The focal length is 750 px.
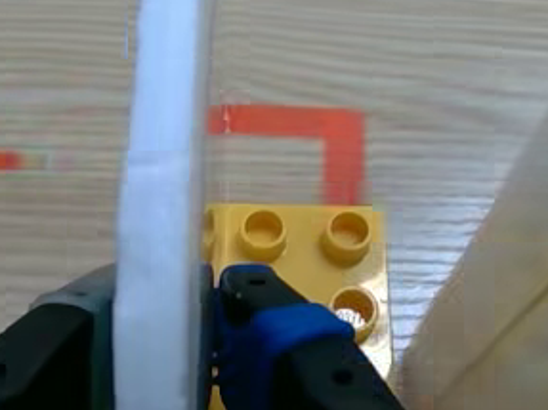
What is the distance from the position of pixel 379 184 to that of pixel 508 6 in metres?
0.078

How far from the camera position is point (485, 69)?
0.730 feet

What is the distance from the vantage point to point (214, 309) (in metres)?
0.116

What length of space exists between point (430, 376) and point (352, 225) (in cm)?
3.7

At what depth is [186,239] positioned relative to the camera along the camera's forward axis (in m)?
0.076

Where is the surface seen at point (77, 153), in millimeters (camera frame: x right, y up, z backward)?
(-53, 14, -203)

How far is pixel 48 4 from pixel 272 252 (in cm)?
11.7

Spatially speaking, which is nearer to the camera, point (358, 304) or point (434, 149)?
point (358, 304)

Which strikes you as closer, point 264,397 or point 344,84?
point 264,397

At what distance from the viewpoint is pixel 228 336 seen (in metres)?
0.111

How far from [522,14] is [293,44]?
72 mm

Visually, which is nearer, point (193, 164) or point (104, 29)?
point (193, 164)

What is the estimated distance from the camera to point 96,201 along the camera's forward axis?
197 millimetres

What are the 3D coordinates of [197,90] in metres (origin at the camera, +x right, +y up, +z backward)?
(-0.008, 0.012, -0.082)

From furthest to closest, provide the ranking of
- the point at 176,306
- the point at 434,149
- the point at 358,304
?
the point at 434,149
the point at 358,304
the point at 176,306

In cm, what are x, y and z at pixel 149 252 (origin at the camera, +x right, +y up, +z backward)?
(-1.2, -0.5, -7.5)

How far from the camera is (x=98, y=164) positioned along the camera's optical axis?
202mm

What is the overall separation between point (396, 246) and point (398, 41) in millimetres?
68

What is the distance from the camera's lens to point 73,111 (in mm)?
209

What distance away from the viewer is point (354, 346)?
0.097m

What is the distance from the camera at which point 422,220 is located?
0.648 feet

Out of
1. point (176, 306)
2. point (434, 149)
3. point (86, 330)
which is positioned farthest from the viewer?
point (434, 149)
